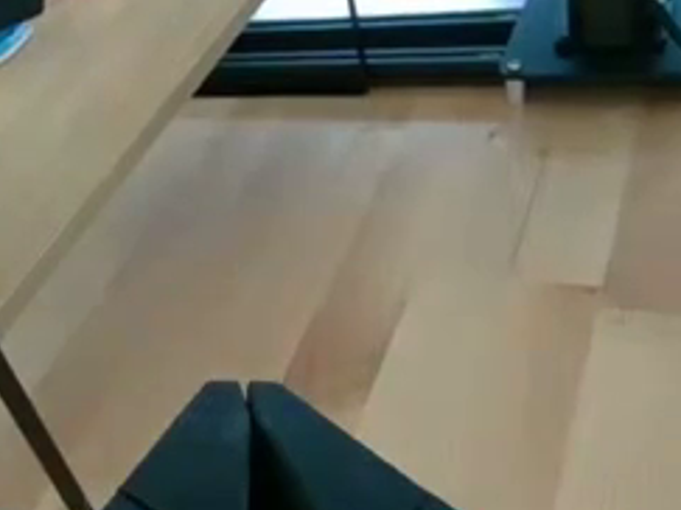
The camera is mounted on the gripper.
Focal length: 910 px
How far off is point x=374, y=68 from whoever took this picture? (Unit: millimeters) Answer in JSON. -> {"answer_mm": 678}
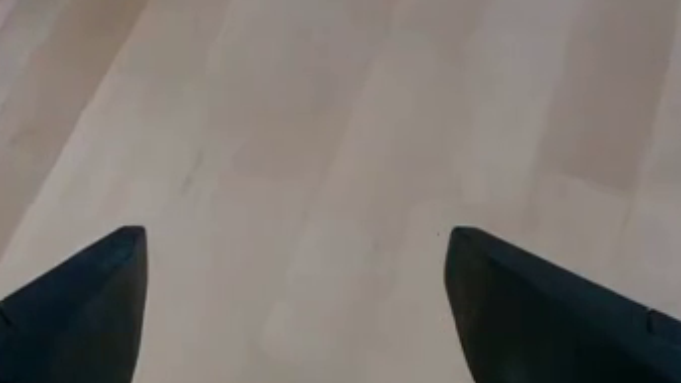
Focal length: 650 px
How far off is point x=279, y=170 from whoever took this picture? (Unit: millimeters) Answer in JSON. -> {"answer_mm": 341}
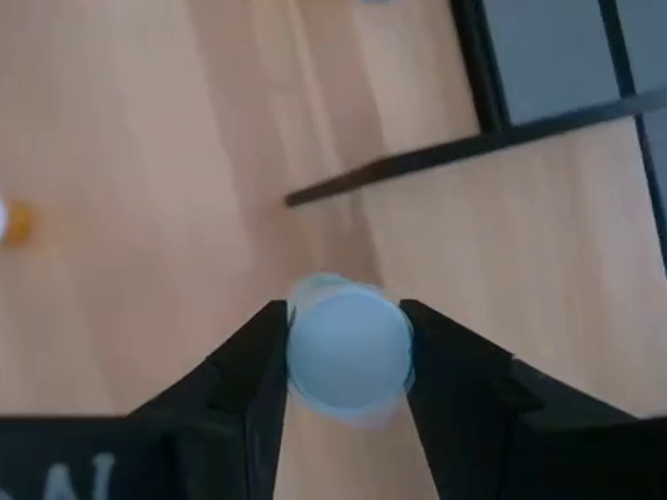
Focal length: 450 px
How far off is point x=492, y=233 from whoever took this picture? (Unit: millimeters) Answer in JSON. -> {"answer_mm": 273}
